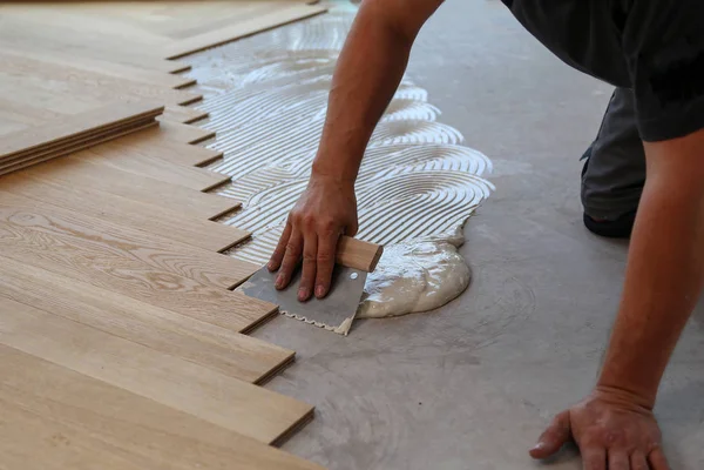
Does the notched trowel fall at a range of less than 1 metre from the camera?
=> No.
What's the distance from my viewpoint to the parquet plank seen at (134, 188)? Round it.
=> 1.9 metres.
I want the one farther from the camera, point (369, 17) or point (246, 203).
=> Point (246, 203).
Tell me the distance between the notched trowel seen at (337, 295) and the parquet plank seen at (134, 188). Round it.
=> 0.4 metres.
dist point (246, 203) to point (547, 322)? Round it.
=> 0.5 metres.
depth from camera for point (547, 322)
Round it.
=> 1.6 metres.
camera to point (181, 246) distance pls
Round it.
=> 1.7 metres.
